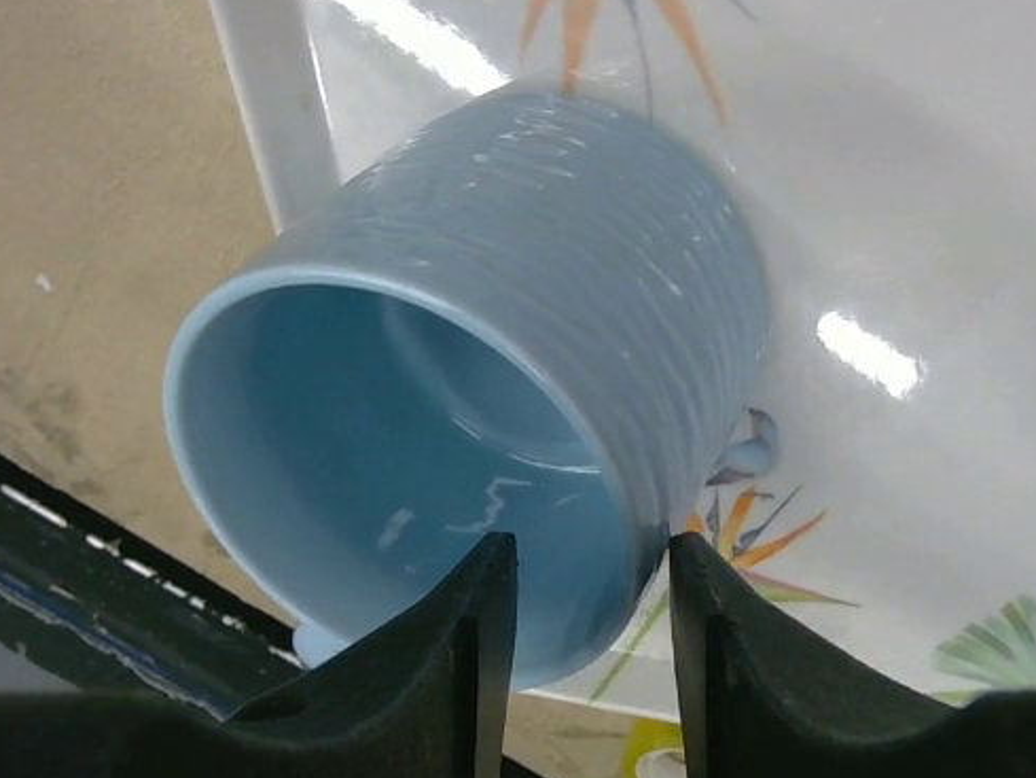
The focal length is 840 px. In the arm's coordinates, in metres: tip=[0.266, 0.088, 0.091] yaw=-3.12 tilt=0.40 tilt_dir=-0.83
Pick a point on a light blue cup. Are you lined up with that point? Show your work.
Light blue cup: at (507, 340)
Where the gripper would land: (674, 358)
Offset right in the picture: about -0.009 m
Offset up in the picture: about 0.045 m
Picture right, in the arm's axes = (cos(yaw), sin(yaw)) = (cos(-3.12), sin(-3.12)) = (-1.000, -0.022)
Picture up, in the arm's axes = (-sin(yaw), cos(yaw)) = (0.022, -1.000)
Move = offset right * picture right + offset up * picture up = -0.009 * (-1.000, -0.022) + 0.045 * (0.022, -1.000) = (0.010, -0.045) m
Goal = tip + move = (0.266, 0.088) + (0.010, -0.045) = (0.276, 0.043) m
Distance to move = sqrt(0.010^2 + (-0.045)^2) = 0.046 m
Lined up (within 0.02 m)? 0.046 >= 0.02, so no
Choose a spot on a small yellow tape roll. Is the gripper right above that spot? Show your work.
Small yellow tape roll: at (653, 764)
Where the gripper would land: (674, 358)
Offset right in the picture: about 0.001 m
Offset up in the picture: about -0.160 m
Picture right, in the arm's axes = (cos(yaw), sin(yaw)) = (cos(-3.12), sin(-3.12)) = (-1.000, -0.022)
Picture up, in the arm's axes = (-sin(yaw), cos(yaw)) = (0.022, -1.000)
Move = offset right * picture right + offset up * picture up = 0.001 * (-1.000, -0.022) + (-0.160) * (0.022, -1.000) = (-0.005, 0.160) m
Goal = tip + move = (0.266, 0.088) + (-0.005, 0.160) = (0.261, 0.248) m
Distance to move = sqrt((-0.005)^2 + 0.160^2) = 0.160 m
Lined up (within 0.02 m)? 0.160 >= 0.02, so no
